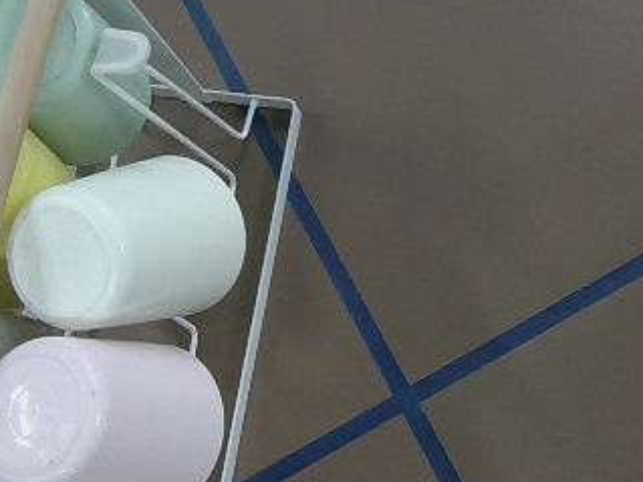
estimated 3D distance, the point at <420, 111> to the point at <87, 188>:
22 cm
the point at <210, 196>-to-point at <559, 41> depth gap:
10 cm
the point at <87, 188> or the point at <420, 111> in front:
the point at <87, 188>
